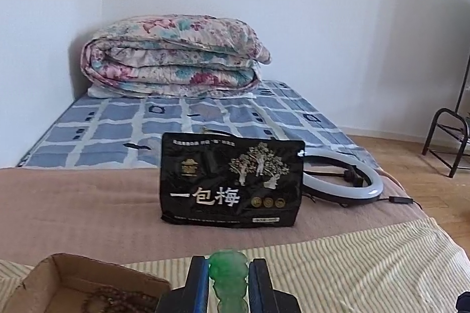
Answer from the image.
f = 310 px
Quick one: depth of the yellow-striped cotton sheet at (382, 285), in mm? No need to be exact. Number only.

426

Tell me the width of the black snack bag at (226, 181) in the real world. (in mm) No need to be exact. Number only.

152

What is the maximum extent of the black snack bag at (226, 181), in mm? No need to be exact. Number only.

235

